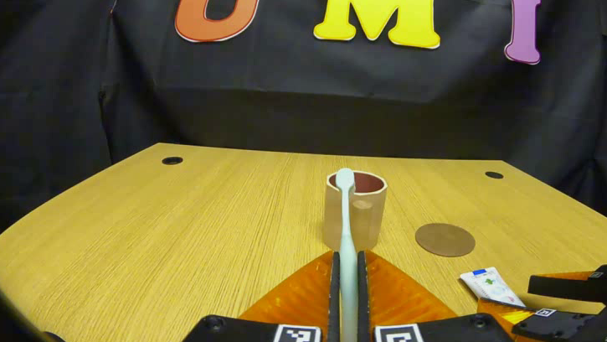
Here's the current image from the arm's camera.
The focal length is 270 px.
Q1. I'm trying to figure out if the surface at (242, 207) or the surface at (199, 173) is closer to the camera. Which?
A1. the surface at (242, 207)

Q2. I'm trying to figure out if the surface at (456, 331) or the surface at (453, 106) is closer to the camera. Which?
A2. the surface at (456, 331)

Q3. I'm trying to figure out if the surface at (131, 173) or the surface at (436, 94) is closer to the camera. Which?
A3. the surface at (131, 173)

